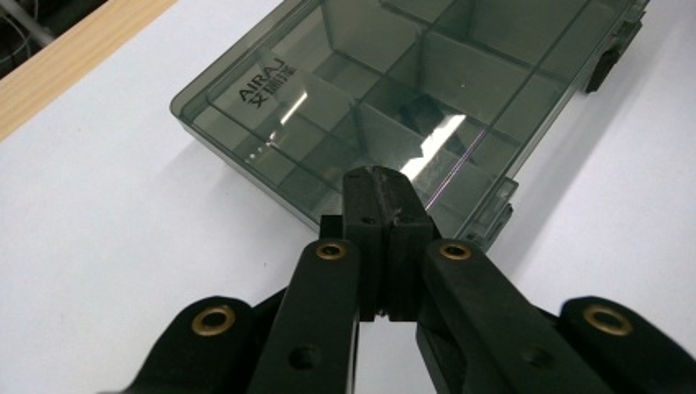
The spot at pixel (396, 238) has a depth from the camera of 3.2 in.
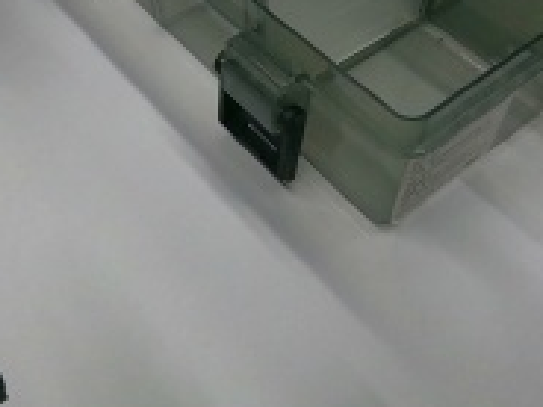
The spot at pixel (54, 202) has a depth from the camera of 6.4 in.
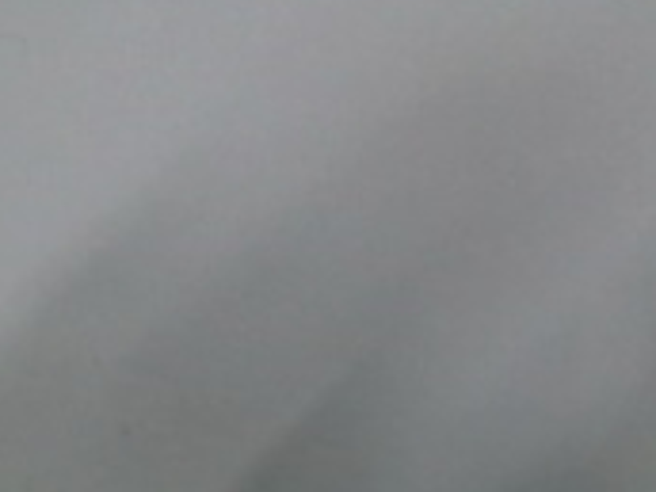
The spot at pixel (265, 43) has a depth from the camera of 6.4 in.
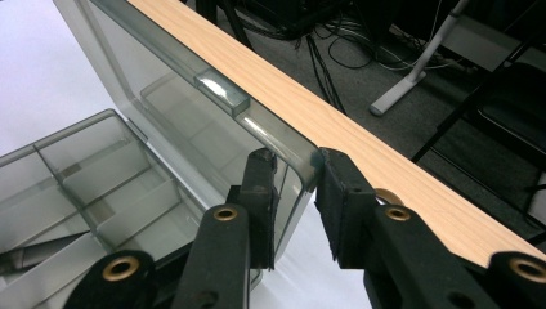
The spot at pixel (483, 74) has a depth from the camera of 65.3 in.
